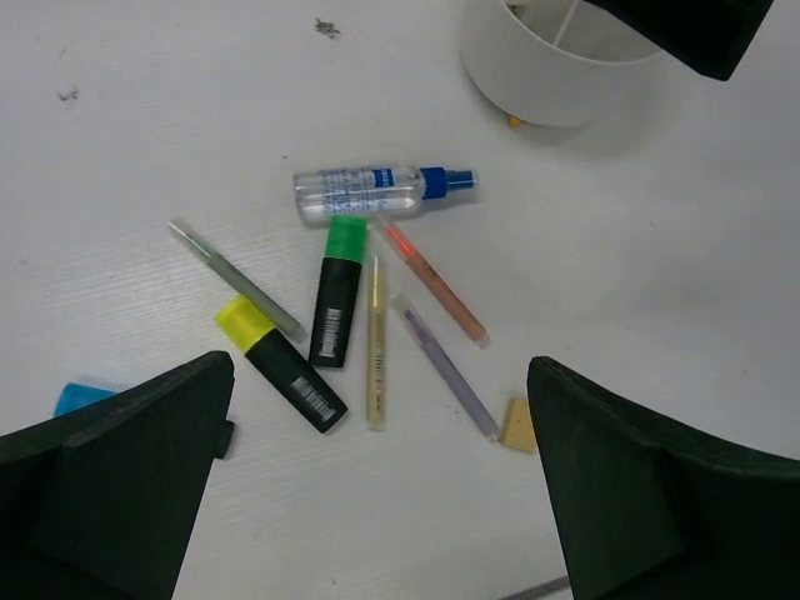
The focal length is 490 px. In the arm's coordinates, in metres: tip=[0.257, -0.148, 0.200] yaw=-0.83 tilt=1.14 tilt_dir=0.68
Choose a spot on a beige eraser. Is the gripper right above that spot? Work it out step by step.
Beige eraser: pixel (518, 436)
Where the gripper would land: (347, 402)
Gap right in the picture ≈ 0.115 m
Gap up in the picture ≈ -0.021 m
Picture right, in the arm's axes = (cos(yaw), sin(yaw)) = (cos(-0.83), sin(-0.83)) = (0.675, -0.738)
Picture up, in the arm's axes = (-sin(yaw), cos(yaw)) = (0.738, 0.675)
Move = gap right · picture right + gap up · picture up = 0.115 · (0.675, -0.738) + (-0.021) · (0.738, 0.675) = (0.062, -0.099) m
New position = tip + move = (0.257, -0.148) + (0.062, -0.099) = (0.319, -0.247) m
Distance to move = √(0.062² + (-0.099)²) = 0.117 m
Lined up (within 0.02 m)? 0.117 ≥ 0.02, so no
